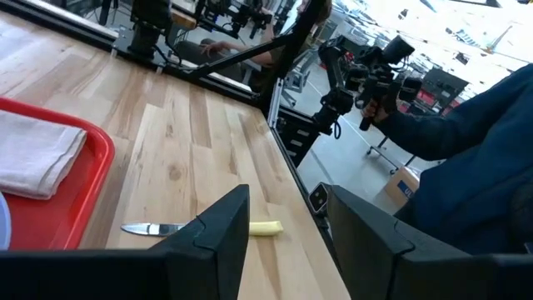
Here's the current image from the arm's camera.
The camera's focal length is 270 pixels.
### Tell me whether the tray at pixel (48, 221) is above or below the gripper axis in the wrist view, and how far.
down by 0.100 m

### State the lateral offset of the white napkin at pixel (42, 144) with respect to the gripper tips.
left by 0.287 m

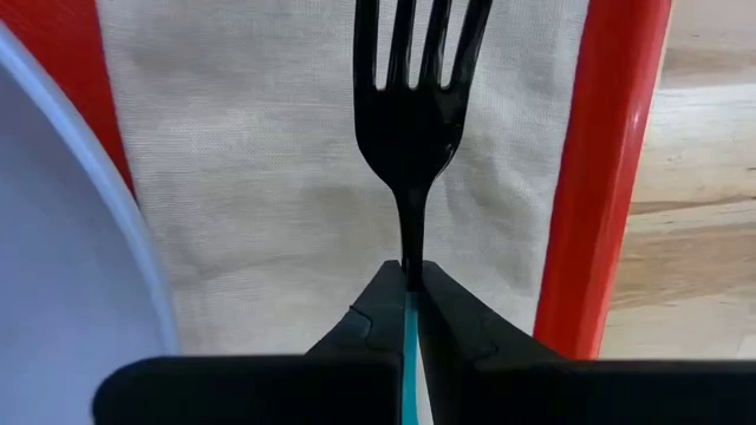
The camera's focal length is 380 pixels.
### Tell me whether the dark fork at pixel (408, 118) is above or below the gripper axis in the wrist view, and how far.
up by 0.046 m

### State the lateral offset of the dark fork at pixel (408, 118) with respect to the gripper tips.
left by 0.004 m

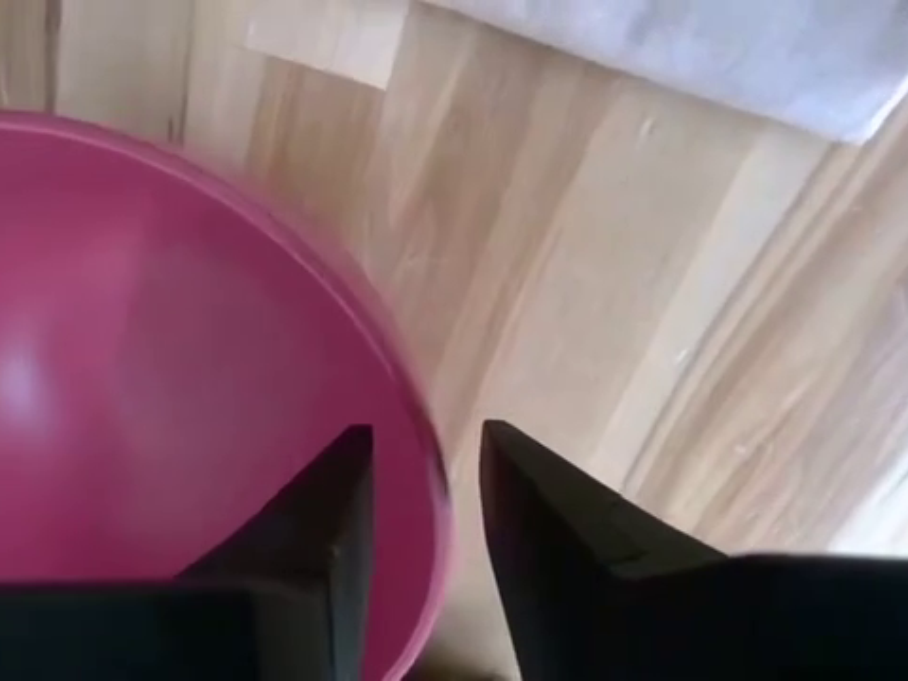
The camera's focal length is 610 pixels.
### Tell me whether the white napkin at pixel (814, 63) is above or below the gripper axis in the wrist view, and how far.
up by 0.066 m

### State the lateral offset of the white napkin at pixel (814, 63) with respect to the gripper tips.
right by 0.080 m

